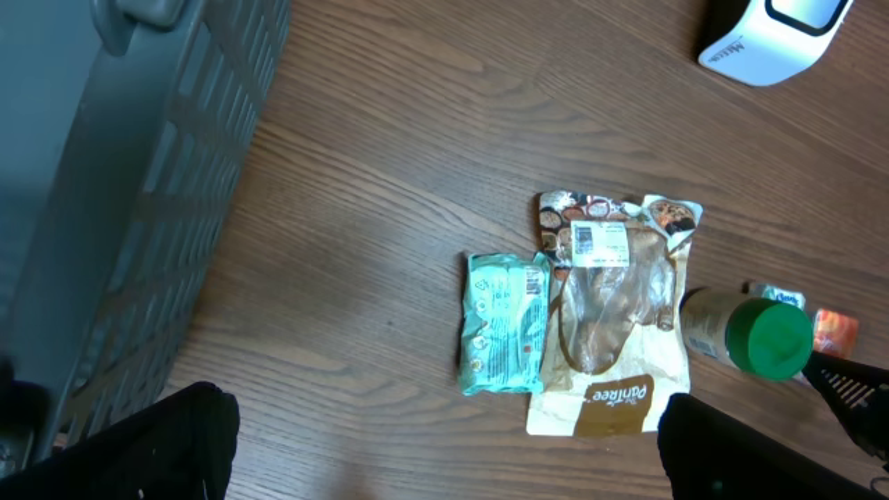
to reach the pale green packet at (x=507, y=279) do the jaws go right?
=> yes
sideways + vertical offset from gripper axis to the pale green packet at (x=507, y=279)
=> right 2.0 inches, down 4.6 inches
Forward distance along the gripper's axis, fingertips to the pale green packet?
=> 10.3 inches
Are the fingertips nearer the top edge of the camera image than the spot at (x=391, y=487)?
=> yes
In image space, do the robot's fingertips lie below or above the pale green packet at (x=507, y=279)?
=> below
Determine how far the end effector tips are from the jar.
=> 14.5 inches
